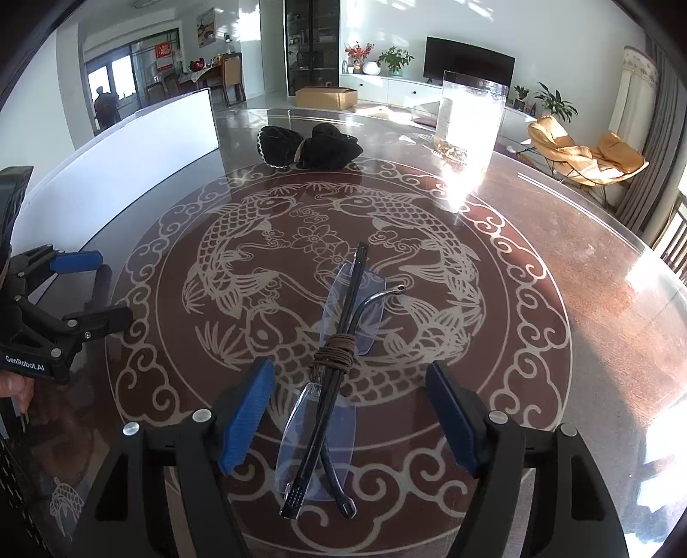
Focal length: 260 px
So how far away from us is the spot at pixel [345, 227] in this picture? 6.8 inches
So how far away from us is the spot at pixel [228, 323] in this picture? 5.0 inches
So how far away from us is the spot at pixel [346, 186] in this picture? 8.3 inches
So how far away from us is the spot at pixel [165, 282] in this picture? 5.7 inches
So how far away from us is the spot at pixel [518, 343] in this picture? 4.6 inches
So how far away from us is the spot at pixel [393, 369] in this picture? 4.4 inches
